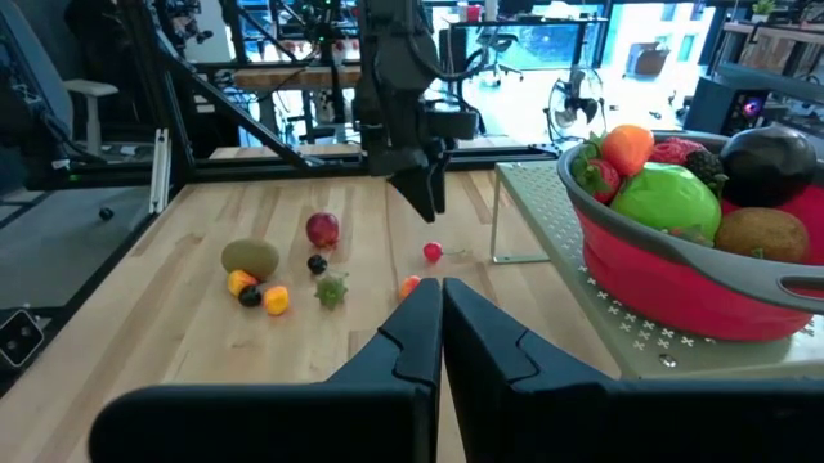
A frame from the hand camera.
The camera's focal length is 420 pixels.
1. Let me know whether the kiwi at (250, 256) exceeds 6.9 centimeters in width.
Nope.
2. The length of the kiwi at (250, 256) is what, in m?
Around 0.068 meters.
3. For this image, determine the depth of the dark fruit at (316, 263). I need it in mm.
Around 532 millimeters.
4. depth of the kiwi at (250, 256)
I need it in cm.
Around 51.1 centimeters.
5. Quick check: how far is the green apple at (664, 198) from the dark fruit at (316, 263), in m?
Around 0.396 meters.
